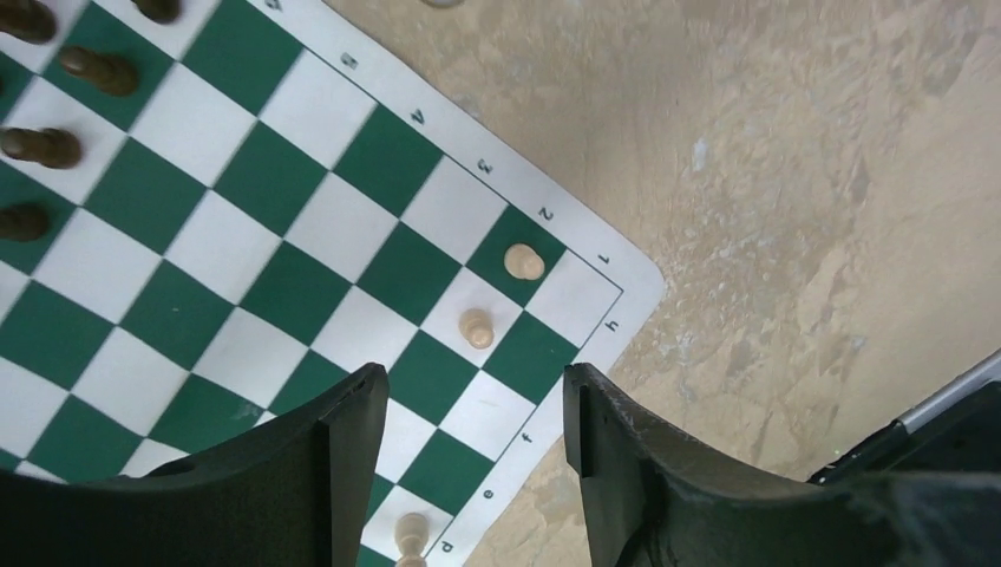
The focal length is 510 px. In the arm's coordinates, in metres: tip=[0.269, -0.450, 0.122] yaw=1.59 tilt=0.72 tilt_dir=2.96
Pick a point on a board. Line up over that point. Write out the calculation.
Board: at (289, 209)
Going straight down, the gripper lands at: (455, 314)
Error right in the image ≈ -0.073 m
Error up in the image ≈ 0.049 m
Image right, in the arm's axes = (cos(yaw), sin(yaw)) = (cos(1.59), sin(1.59)) = (-0.019, 1.000)
Image up, in the arm's axes = (-sin(yaw), cos(yaw)) = (-1.000, -0.019)
Move = error right · image right + error up · image up = -0.073 · (-0.019, 1.000) + 0.049 · (-1.000, -0.019) = (-0.048, -0.074) m
Goal = tip + move = (0.269, -0.450) + (-0.048, -0.074) = (0.221, -0.524) m
Length of the move = √((-0.048)² + (-0.074)²) = 0.088 m
Lined up already (within 0.02 m)? 0.088 ≥ 0.02, so no
